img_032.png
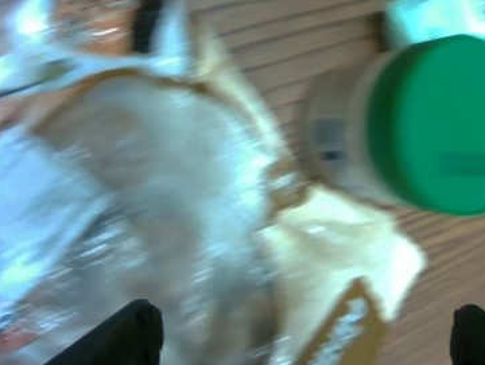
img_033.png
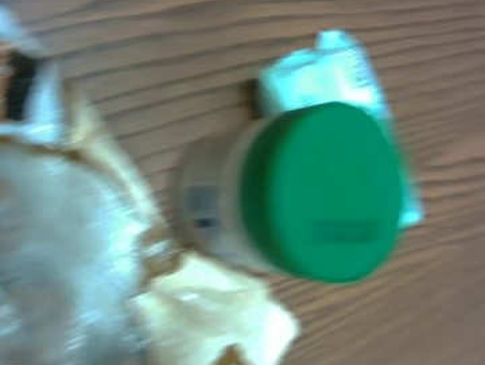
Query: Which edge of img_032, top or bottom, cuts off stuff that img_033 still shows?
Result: Top
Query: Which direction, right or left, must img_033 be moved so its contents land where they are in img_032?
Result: Right
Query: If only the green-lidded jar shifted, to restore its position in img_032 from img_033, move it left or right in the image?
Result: Right
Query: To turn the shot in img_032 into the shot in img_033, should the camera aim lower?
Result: No
